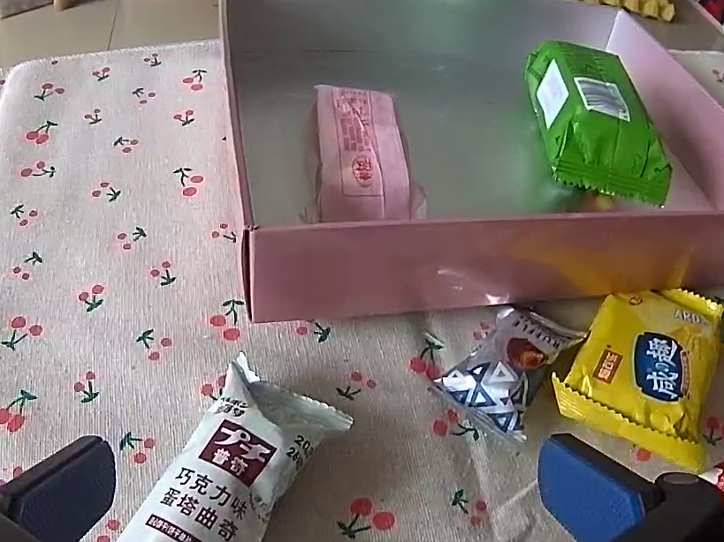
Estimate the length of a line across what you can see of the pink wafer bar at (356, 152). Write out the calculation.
Actual span ≈ 3.4 cm
Endpoints: (320, 154), (404, 151)
Span in the image = √((404 - 320)² + (154 - 151)²) = 84 px
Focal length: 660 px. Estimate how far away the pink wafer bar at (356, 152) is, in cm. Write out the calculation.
Distance = focal length · actual span / span in the image = 660 · 3.4 / 84 = 26.7 cm
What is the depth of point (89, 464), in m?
0.116
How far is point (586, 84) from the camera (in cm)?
28.5
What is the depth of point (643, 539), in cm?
7.5
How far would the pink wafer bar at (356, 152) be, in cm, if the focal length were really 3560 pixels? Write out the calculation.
Distance = focal length · actual span / span in the image = 3560 · 3.4 / 84 = 144.1 cm
